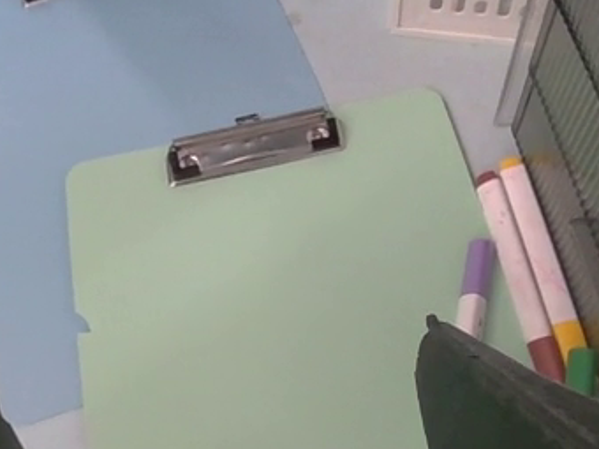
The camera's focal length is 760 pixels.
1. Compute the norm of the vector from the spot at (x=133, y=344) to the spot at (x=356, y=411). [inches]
4.6 inches
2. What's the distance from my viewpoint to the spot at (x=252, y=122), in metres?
0.440 metres
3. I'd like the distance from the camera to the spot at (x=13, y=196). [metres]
0.432 metres
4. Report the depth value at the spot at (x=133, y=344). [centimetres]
38.5 centimetres
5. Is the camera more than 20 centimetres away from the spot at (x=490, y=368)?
no
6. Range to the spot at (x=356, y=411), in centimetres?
36.3 centimetres
